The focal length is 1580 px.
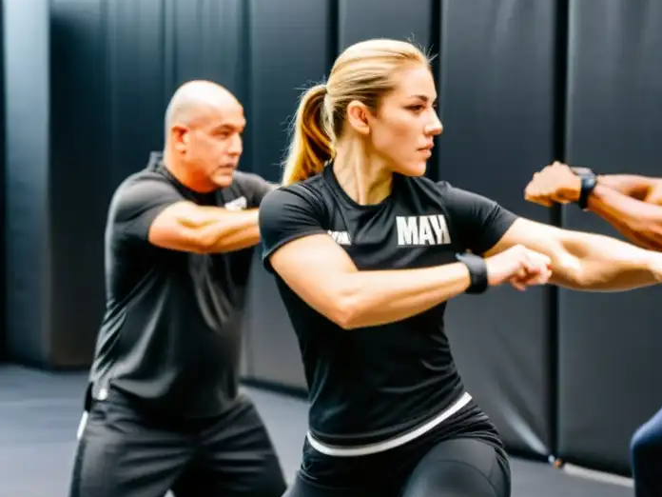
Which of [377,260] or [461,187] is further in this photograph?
[461,187]

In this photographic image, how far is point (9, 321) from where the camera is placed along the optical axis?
1088cm

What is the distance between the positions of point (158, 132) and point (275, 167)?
4.02ft

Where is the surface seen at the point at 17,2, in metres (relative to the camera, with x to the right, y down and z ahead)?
(-2.12, -1.66, 10.59)

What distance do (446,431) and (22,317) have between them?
7.66 metres

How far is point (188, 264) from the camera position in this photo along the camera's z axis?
183 inches

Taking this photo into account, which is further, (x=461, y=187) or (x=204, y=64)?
(x=204, y=64)

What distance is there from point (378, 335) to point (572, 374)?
13.5 ft

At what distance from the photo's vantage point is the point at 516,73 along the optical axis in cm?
763

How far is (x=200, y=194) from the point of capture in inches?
188

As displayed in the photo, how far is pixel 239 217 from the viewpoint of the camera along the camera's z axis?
444 cm

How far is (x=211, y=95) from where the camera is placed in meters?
4.74

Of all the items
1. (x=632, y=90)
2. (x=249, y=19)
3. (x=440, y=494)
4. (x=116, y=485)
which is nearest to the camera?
(x=440, y=494)

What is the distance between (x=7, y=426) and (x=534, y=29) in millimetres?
3598

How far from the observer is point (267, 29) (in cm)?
920

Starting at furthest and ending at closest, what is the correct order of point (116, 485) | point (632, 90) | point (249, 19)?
point (249, 19) → point (632, 90) → point (116, 485)

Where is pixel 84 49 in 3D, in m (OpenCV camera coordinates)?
(-1.64, -1.32, 10.41)

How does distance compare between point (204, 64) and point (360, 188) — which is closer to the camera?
point (360, 188)

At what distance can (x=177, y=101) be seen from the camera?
477 cm

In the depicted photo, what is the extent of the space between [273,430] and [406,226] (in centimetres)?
507

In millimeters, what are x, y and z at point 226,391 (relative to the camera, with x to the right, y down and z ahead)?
(-316, 434, 4779)

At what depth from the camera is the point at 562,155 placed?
296 inches

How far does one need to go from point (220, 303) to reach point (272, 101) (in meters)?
4.57
